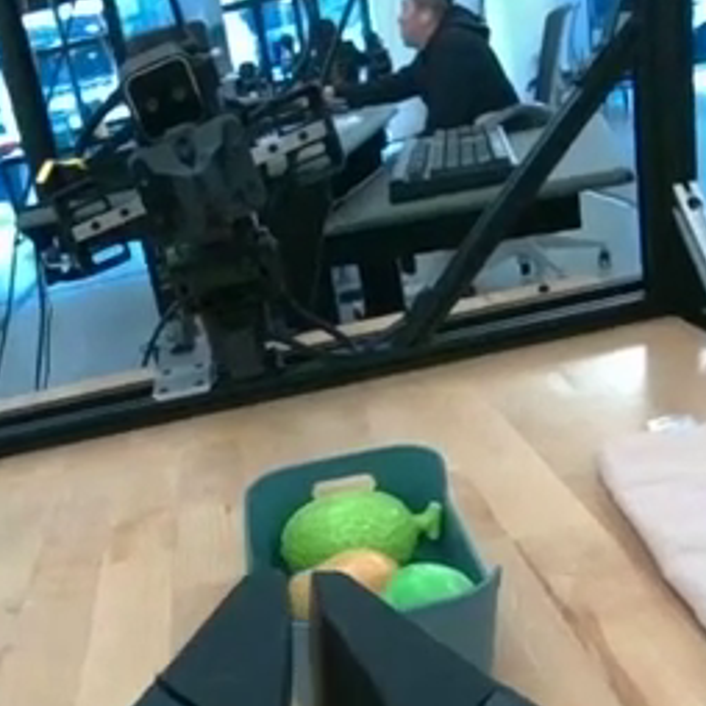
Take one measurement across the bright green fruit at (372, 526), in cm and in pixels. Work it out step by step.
True span ≈ 7.9 cm
Edges: (286, 535), (440, 519)
Span in the image = √((440 - 286)² + (535 - 519)²) = 155 px
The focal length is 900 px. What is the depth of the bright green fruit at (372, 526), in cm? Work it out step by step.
Depth = focal length × true span / span in the image = 900 × 7.9 / 155 = 45.9 cm
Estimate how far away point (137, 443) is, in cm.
74.4
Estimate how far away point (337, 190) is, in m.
1.229
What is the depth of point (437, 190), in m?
1.077
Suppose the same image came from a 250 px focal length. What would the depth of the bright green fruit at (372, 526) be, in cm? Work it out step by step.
Depth = focal length × true span / span in the image = 250 × 7.9 / 155 = 12.7 cm
